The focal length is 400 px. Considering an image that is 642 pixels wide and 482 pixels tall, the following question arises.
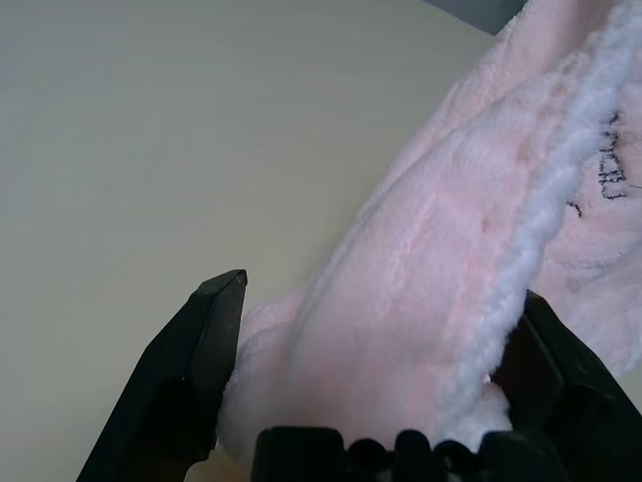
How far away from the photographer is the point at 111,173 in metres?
0.269

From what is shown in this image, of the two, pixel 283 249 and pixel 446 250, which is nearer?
pixel 446 250

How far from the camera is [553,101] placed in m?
0.099

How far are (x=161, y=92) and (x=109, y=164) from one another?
11.8cm

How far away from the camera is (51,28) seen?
1.364 feet

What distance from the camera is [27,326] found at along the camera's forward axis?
182mm

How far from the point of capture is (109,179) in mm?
265

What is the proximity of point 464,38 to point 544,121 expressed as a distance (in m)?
0.705

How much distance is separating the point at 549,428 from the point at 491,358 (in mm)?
17

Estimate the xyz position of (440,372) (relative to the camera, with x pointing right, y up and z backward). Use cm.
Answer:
(2.5, -2.8, -8.5)

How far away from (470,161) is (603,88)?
0.111 ft

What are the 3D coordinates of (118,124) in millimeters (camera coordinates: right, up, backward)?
(-163, 96, -313)

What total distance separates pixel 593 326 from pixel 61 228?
27.7 centimetres

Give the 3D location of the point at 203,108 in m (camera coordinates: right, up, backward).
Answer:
(-0.108, 0.122, -0.353)

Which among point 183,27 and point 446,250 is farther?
point 183,27

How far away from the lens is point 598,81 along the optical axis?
0.095m

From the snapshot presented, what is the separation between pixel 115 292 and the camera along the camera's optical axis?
0.668 feet

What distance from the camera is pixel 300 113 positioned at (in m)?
0.378

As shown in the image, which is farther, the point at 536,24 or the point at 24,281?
the point at 24,281

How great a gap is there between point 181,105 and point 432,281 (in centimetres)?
32.7

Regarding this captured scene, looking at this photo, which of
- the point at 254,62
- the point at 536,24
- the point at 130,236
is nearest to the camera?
the point at 536,24

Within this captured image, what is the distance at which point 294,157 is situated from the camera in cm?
32.3

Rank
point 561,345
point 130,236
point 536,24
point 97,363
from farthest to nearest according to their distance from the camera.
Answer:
1. point 130,236
2. point 97,363
3. point 536,24
4. point 561,345
